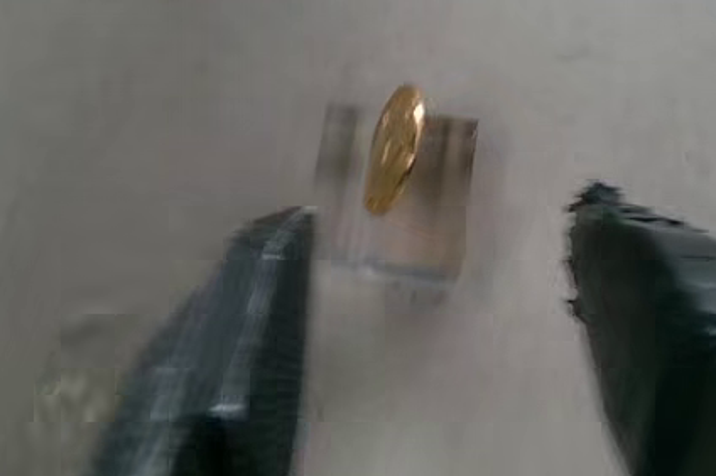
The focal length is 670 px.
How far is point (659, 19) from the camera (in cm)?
15.3
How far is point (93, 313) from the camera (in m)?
0.13
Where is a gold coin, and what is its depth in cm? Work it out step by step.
Location: (397, 135)
Endpoints: (375, 213), (412, 86)
Span in pixels = √((412 - 375)² + (213 - 86)²) = 132 px
Actual span ≈ 2.5 cm
Distance from the camera = focal length · actual span / span in pixels = 670 · 2.5 / 132 = 12.7 cm
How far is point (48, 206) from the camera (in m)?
0.14
